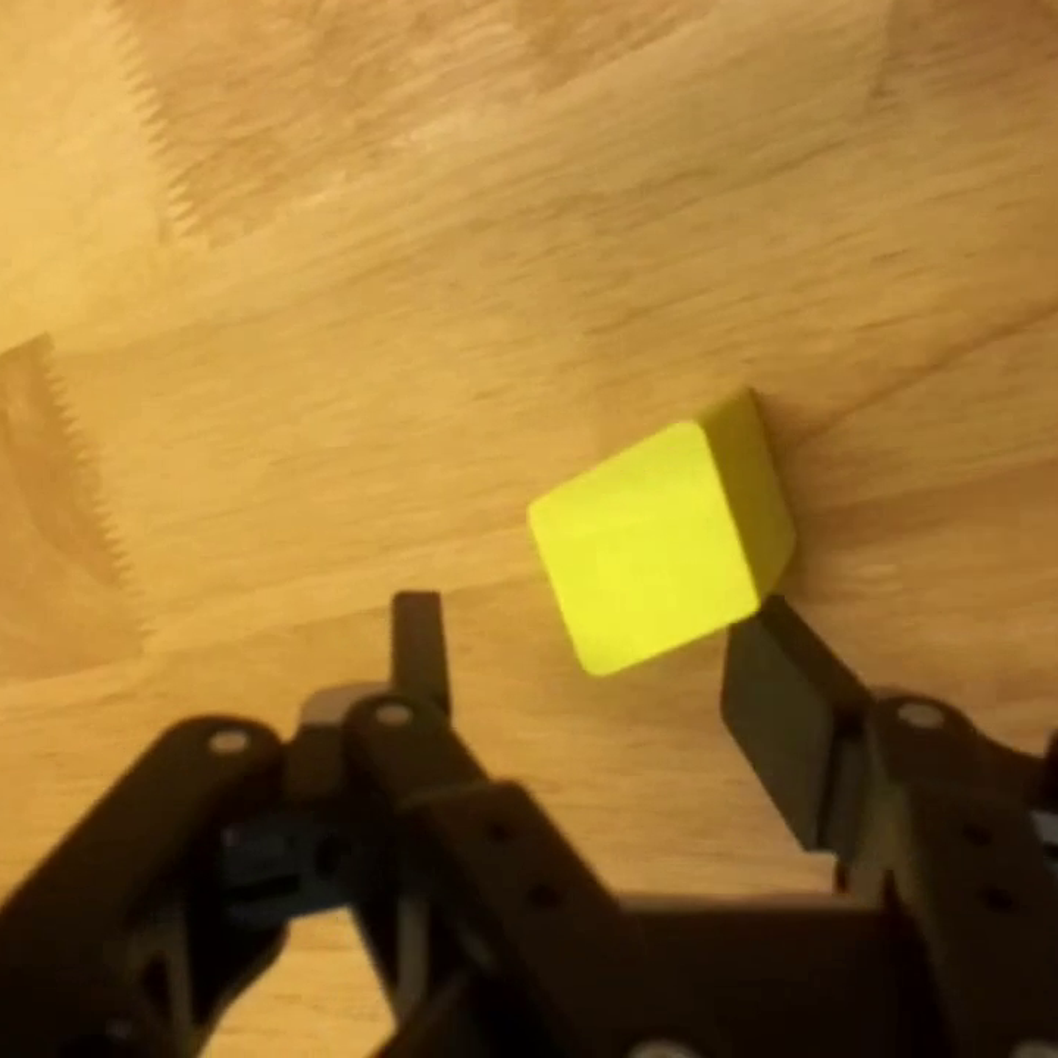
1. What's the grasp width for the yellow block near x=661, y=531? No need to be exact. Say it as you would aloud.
Four centimetres
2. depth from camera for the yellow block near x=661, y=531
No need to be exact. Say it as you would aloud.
Fifteen centimetres
